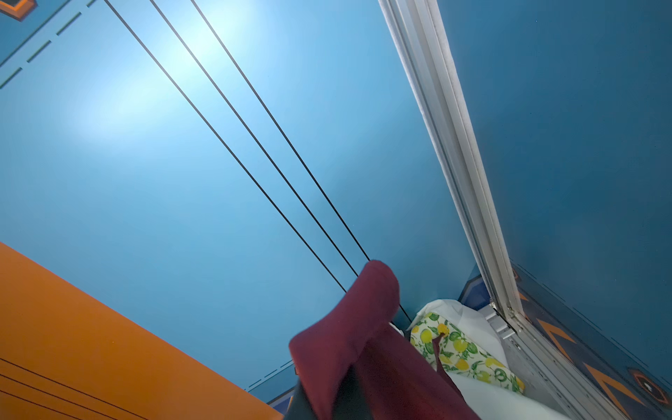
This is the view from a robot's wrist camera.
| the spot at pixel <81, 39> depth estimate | 25.1 cm |
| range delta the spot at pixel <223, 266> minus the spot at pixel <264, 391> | -15.6 cm |
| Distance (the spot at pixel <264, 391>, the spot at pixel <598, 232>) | 65.0 cm |
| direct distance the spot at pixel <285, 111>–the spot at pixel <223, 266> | 25.8 cm |
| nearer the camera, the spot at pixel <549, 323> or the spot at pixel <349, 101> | The spot at pixel <349, 101> |
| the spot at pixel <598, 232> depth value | 22.5 cm |
